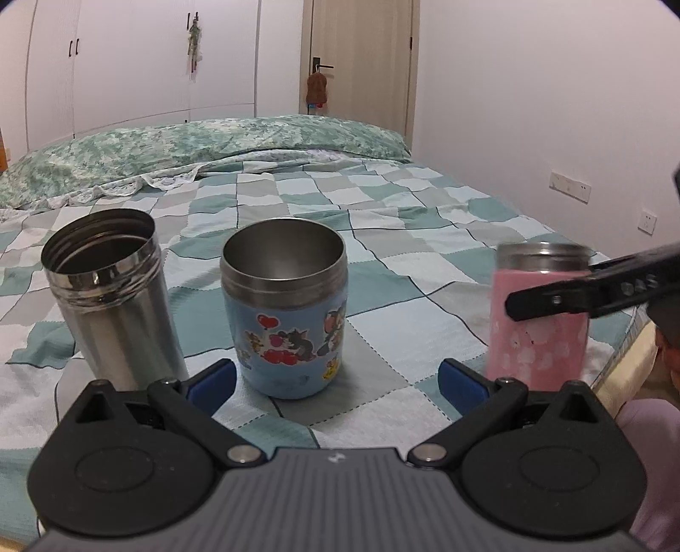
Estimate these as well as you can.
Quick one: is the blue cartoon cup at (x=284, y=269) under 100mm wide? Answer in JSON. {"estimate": true}
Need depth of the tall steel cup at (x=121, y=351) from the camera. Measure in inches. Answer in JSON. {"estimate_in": 5.1}
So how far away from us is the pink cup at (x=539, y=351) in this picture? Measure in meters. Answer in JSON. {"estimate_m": 0.175}
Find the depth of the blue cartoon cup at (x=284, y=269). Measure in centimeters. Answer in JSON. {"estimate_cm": 23.1}
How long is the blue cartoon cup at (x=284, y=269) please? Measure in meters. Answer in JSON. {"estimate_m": 0.130}
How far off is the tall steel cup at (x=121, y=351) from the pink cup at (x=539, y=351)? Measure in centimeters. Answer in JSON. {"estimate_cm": 24.4}
